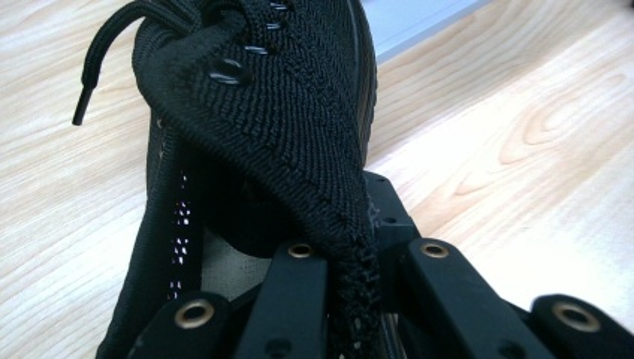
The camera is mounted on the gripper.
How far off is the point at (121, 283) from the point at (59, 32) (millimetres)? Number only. 262
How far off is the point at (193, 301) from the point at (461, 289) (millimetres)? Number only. 51
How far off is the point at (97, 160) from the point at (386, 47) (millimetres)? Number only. 271
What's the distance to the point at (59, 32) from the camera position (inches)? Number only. 12.0
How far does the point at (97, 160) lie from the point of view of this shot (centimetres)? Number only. 24.0
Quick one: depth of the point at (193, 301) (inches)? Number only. 2.4
